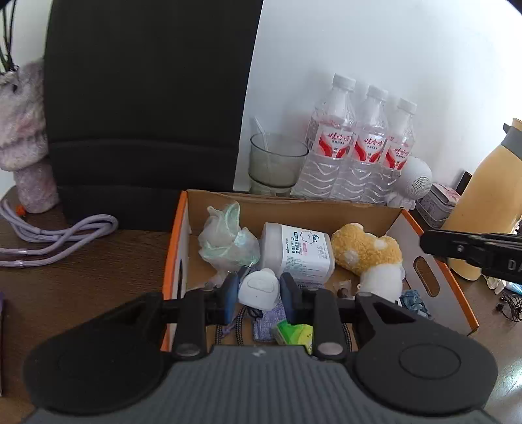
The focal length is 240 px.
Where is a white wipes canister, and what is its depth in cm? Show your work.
Pixel: (297, 251)
Endpoints: (260, 249), (334, 264)
Apparent size = sqrt((334 - 260)^2 + (264 - 249)^2) = 76 px
Physical size: about 8.6 cm
Distance from the camera = focal length * physical size / apparent size = 240 * 8.6 / 76 = 27.2 cm
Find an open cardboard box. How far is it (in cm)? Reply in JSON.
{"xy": [287, 203], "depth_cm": 30.0}
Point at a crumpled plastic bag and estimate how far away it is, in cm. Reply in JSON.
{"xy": [228, 239], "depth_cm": 25.2}
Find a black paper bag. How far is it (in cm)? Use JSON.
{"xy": [146, 108], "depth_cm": 21.6}
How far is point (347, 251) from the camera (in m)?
0.288
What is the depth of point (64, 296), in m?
0.201
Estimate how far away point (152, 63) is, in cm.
18.8
